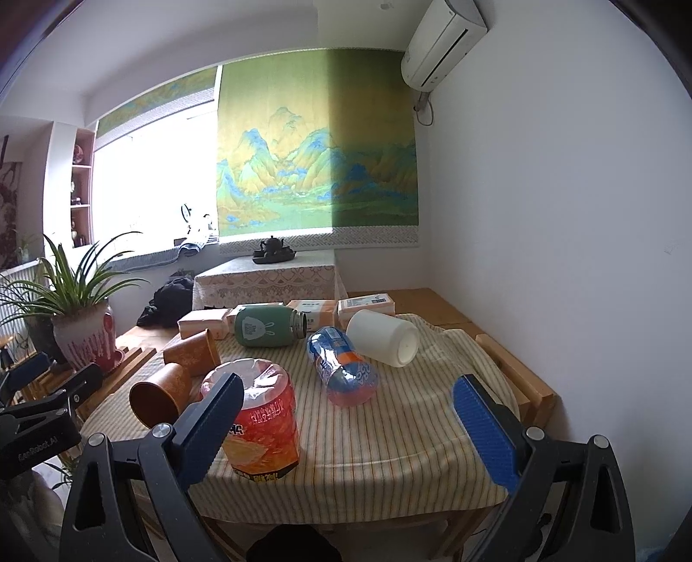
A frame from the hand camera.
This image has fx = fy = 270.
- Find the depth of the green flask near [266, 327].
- Around 44.5 cm.
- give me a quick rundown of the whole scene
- A cloth-covered table by a window holds several containers, some lying on their sides, with a few small boxes behind them. There's a potted plant to the left, a landscape-print blind at the back and an air conditioner high on the wall. Gripper jaws with blue pads are at the front.
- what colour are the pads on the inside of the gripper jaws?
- The pads are blue.
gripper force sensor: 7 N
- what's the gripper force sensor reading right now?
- The gripper force sensor reads 7 N.
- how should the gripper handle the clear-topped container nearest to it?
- Grip the sides gently, don't crush it.
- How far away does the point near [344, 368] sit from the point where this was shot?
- Around 30.0 cm.
